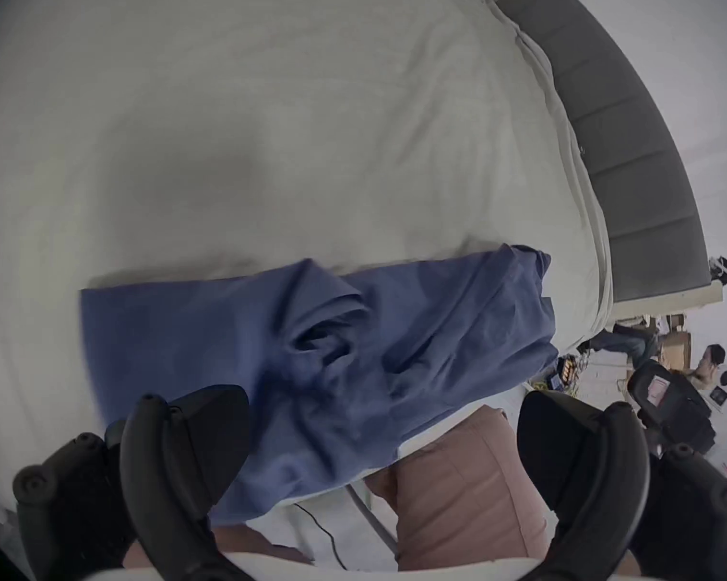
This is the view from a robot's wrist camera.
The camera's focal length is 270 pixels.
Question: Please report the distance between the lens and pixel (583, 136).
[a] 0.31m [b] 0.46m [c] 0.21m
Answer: b

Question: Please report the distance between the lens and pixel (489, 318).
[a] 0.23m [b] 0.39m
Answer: a

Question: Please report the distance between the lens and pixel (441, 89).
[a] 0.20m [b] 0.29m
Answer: b

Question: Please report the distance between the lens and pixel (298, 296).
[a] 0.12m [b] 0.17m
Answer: b

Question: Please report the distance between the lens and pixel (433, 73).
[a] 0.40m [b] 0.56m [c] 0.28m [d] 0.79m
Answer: c

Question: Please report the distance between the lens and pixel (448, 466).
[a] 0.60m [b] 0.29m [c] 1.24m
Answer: b

